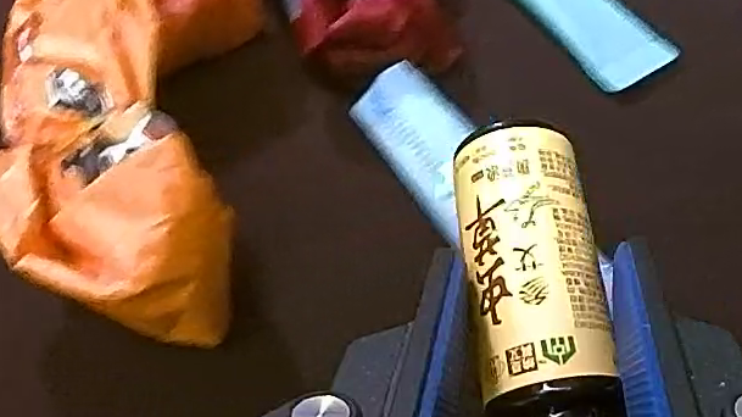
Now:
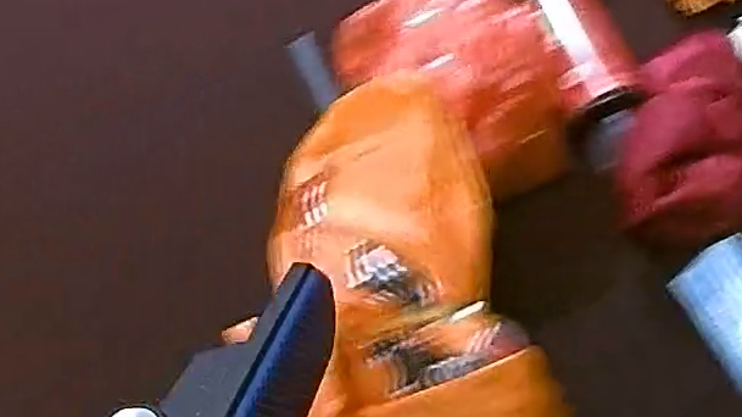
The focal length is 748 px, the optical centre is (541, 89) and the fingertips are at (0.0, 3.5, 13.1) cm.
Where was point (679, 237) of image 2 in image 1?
[353, 66]
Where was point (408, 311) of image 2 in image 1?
[91, 119]
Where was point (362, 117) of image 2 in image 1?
out of view
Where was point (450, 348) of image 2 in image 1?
[114, 138]
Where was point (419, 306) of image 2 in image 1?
[100, 113]
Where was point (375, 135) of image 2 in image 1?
out of view
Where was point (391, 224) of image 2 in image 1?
[79, 49]
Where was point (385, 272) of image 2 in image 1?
[73, 88]
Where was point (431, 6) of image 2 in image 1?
out of view
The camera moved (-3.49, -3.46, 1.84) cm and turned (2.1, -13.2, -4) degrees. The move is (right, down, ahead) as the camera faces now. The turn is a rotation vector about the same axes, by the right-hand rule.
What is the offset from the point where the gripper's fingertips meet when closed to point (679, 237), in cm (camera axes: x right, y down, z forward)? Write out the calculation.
In image 1: (353, 66)
Lens distortion: small
Corrected for the turn = (353, 66) rotated by (-2.1, 13.2, 4) degrees = (530, 87)
Disparity in y = 87 - 237 = -150 px
Pixels from centre = 87 - 89 = -2 px
Depth = (focal length * move down - pixels from centre * move ahead) / disparity = (748 * (-3.46) - (-2) * 1.84) / (-150) = (-2588.08 - (-3.68)) / (-150) = -2584.4 / (-150) = 17.2 cm
Right of the camera = (x - centre x) * depth / focal length = (679 - 541) * 17.2 / 748 = 3.2 cm
Down from the camera = (y - centre y) * depth / focal length = (237 - 89) * 17.2 / 748 = 3.4 cm
Offset = (right, down, depth) - fingertips = (3.2, 3.4, 17.2) - (0.0, 3.5, 13.1) = (3.2, -0.1, 4.1) cm
Would closing now pinch that exact spot? no
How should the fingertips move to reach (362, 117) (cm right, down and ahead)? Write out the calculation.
In image 1: out of view, so can't triangulate
Depth by eye: about 15.5 cm
Right of the camera = (x - centre x) * depth / focal length = (362 - 541) * 15.5 / 748 = -3.7 cm
Down from the camera = (y - centre y) * depth / focal length = (117 - 89) * 15.5 / 748 = 0.6 cm
Offset = (right, down, depth) - fingertips = (-3.7, 0.6, 15.5) - (0.0, 3.5, 13.1) = (-3.7, -2.9, 2.4) cm
Would closing now pinch that exact spot? no
